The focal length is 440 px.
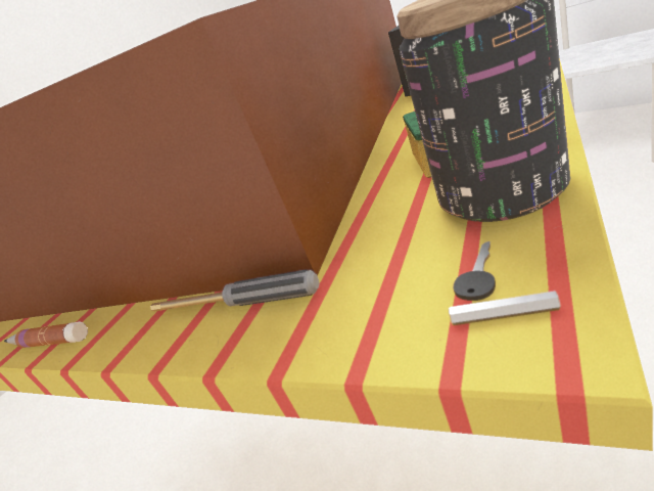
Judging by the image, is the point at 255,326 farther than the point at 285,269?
No

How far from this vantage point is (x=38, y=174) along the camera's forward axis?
31.7cm

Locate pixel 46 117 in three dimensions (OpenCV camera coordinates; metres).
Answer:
(-0.182, -0.083, 0.286)

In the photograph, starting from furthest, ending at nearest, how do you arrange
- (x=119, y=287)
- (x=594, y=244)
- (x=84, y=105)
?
(x=119, y=287) > (x=84, y=105) > (x=594, y=244)

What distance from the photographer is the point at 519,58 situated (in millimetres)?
230

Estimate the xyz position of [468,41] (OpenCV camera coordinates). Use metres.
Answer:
(0.073, -0.105, 0.227)

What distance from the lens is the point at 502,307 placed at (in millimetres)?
211

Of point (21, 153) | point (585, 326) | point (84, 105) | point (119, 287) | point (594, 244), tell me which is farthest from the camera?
point (119, 287)

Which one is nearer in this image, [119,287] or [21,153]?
[21,153]

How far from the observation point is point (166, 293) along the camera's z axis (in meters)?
0.35

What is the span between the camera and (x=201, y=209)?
29.7 centimetres

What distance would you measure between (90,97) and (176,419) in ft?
5.21

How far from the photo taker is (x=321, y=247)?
32.0cm

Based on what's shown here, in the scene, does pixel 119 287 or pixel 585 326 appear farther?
pixel 119 287

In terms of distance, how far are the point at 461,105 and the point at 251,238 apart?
15.6 centimetres

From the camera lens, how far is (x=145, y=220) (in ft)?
1.04

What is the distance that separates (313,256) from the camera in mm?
305

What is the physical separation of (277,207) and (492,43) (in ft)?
0.49

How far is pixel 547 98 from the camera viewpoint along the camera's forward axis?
0.25 m

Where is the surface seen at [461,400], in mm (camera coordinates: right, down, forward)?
(58, 67, 190)

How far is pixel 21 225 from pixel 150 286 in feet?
0.37

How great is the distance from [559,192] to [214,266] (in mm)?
238

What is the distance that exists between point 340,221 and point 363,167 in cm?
10.4
